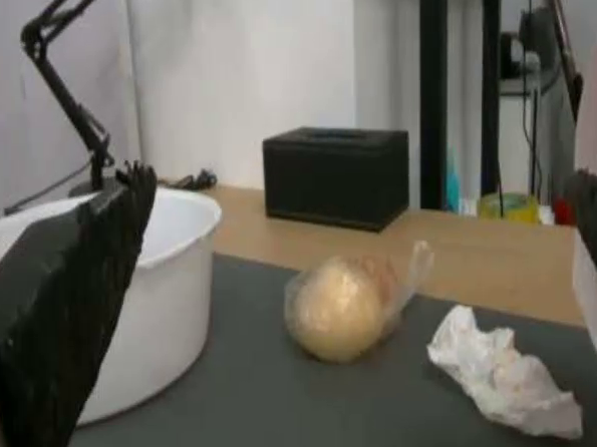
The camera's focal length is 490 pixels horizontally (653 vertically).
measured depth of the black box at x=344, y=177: 70.9 cm.
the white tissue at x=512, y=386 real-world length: 11.8 cm.
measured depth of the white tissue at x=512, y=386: 34.5 cm.
